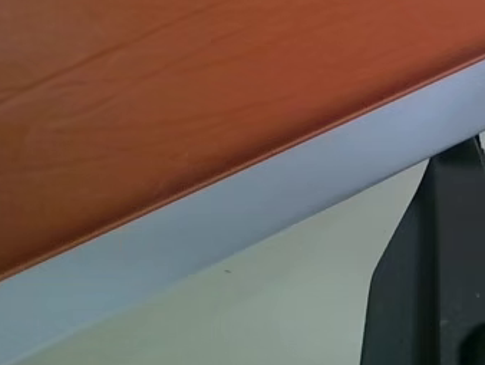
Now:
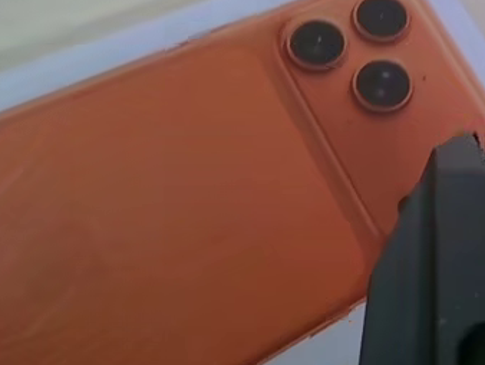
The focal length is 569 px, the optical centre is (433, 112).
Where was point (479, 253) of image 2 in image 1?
on the gripper
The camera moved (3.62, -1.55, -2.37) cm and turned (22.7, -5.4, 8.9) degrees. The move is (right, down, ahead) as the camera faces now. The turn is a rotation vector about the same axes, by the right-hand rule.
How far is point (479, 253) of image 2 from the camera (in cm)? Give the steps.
In image 1: it moves with the camera, so can't triangulate
Depth ≈ 6.5 cm
